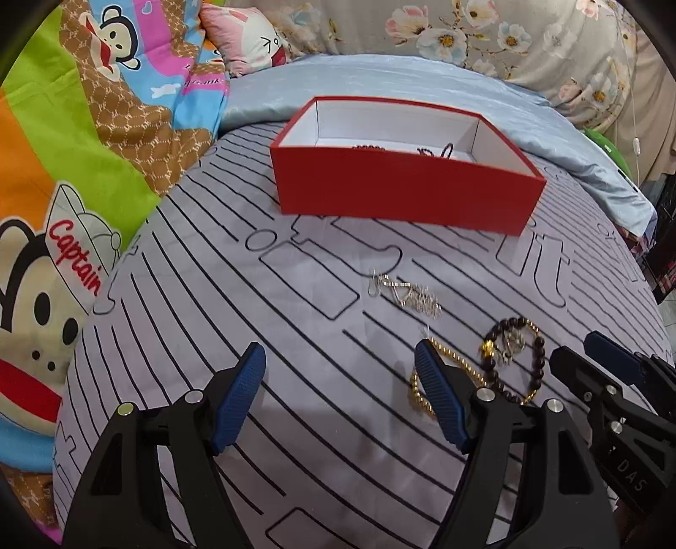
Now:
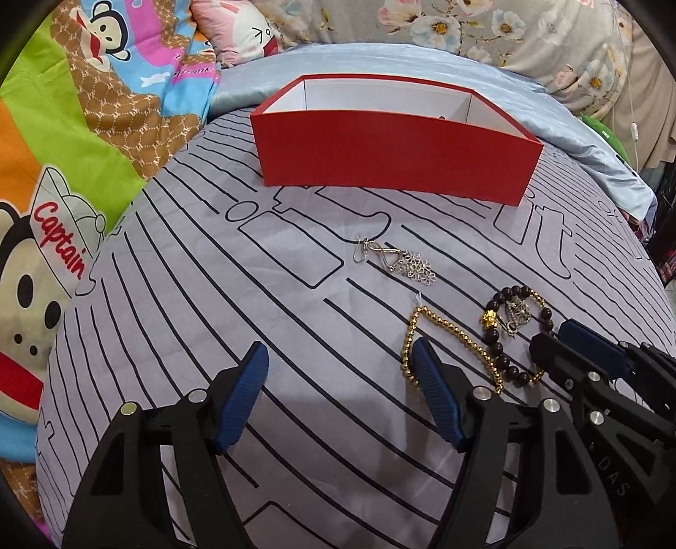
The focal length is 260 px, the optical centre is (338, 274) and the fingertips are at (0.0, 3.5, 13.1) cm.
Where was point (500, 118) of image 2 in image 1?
[506, 148]
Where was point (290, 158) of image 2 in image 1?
[307, 190]
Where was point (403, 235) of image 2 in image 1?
[413, 269]
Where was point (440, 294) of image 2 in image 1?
[445, 326]
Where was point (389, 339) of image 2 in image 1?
[401, 367]
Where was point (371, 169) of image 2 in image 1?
[383, 203]
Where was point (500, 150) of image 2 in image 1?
[506, 188]
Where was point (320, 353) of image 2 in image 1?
[339, 380]
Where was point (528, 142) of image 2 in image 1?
[534, 180]
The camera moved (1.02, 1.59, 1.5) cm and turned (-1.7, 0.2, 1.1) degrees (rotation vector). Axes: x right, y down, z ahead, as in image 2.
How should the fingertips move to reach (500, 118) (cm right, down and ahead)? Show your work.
In image 1: (506, 148)
Lens distortion: too large to triangulate
Depth by eye ≈ 19.3 cm
Right of the camera ≈ 16.8 cm
Down from the camera ≈ -16.1 cm
From the fingertips = (right, down, depth) - fingertips = (16.8, -16.1, 19.3) - (0.0, 3.5, 13.1) = (16.8, -19.6, 6.2) cm
Between the fingers? no
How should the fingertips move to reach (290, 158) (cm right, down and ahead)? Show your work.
In image 1: (307, 190)
Lens distortion: too large to triangulate
Depth by eye ≈ 18.2 cm
Right of the camera ≈ -3.6 cm
Down from the camera ≈ -8.8 cm
From the fingertips = (right, down, depth) - fingertips = (-3.6, -8.8, 18.2) - (0.0, 3.5, 13.1) = (-3.6, -12.3, 5.1) cm
Between the fingers? no
